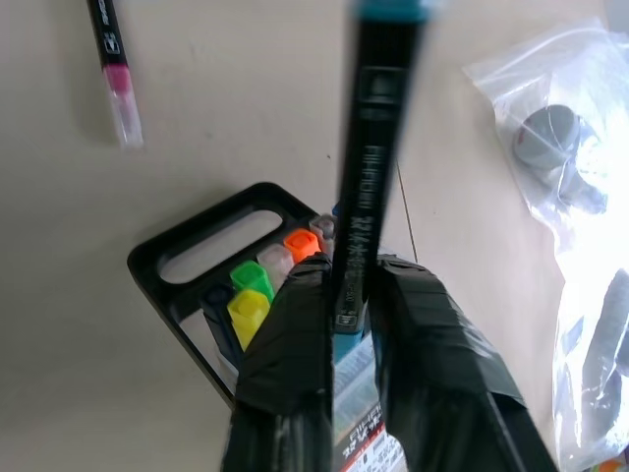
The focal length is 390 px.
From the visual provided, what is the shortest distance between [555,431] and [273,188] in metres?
0.280

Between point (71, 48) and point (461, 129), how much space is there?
23.1 centimetres

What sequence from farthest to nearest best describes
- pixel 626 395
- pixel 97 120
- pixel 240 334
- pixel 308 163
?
pixel 626 395 > pixel 308 163 > pixel 97 120 > pixel 240 334

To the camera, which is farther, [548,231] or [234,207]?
[548,231]

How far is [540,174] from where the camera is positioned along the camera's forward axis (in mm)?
301

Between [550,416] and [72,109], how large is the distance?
360 millimetres

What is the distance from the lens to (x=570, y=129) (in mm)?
292

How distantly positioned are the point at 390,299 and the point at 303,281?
19 millimetres

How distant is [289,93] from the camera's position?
199 millimetres

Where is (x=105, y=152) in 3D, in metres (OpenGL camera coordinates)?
(-0.082, 0.033, -0.155)

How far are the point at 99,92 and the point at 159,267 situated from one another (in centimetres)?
7.5

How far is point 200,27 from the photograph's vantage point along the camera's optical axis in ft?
0.585

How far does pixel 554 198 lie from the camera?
12.08 inches

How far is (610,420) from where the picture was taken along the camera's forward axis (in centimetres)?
27.6

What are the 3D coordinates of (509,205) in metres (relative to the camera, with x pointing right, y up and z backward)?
(0.150, 0.023, -0.289)

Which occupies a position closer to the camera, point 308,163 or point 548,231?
point 308,163

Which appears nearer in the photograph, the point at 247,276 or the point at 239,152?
the point at 247,276

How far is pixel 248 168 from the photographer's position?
0.185 metres

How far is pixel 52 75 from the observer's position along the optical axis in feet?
0.482

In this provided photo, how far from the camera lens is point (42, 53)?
0.146m

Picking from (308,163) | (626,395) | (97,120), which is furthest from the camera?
(626,395)

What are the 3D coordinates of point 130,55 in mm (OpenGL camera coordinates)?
(-75, 76, -161)

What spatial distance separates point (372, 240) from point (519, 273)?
25.5cm
